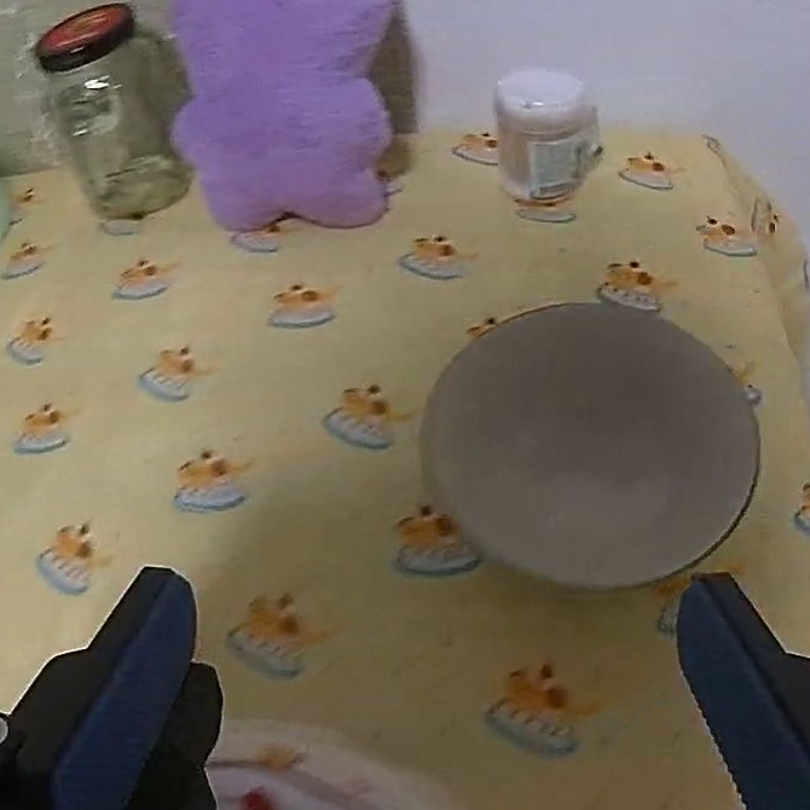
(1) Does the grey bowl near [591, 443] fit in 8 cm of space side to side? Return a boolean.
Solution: False
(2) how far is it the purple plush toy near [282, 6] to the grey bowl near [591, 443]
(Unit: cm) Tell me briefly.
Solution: From the purple plush toy near [282, 6] to the grey bowl near [591, 443] it is 28.3 cm.
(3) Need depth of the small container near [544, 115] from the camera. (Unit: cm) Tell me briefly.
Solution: From where the picture was taken, the small container near [544, 115] is about 40.7 cm away.
